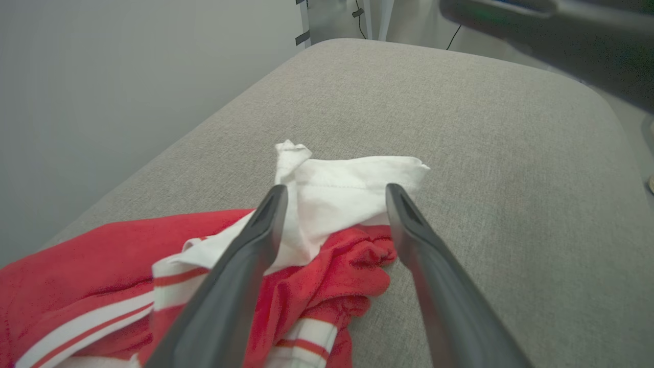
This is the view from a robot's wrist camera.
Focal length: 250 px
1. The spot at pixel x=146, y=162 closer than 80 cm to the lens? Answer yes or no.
Yes
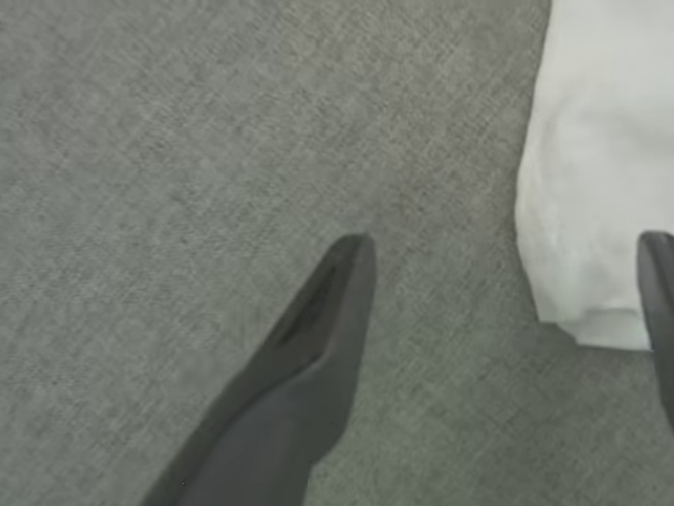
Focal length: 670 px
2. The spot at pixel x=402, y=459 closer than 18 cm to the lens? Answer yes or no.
Yes
